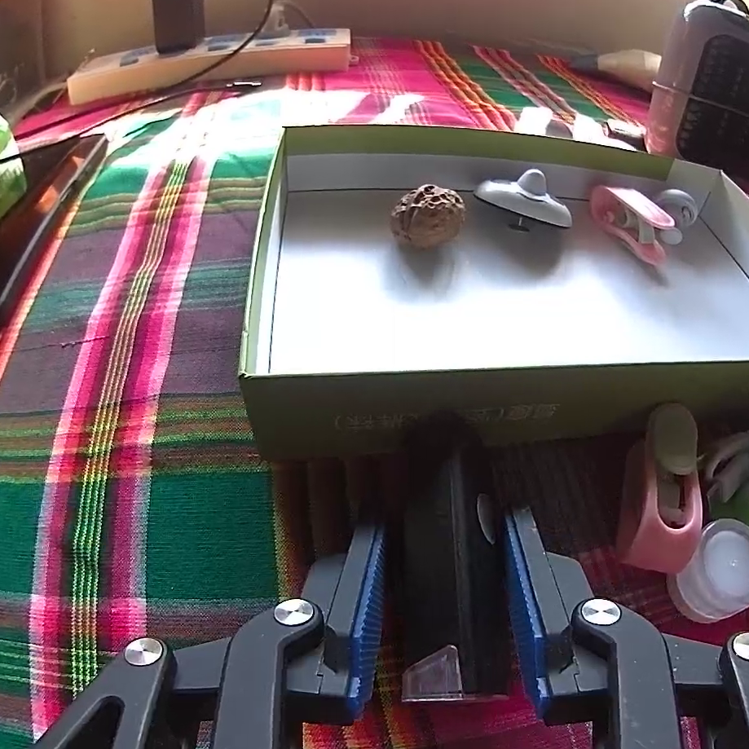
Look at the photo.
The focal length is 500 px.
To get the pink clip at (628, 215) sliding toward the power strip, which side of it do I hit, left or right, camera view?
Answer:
right
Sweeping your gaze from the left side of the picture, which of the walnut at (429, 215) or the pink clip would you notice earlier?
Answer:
the walnut
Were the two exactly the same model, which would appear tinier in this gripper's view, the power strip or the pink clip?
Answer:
the power strip
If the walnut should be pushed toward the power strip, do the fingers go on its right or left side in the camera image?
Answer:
right
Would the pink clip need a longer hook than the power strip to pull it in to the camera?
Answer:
no
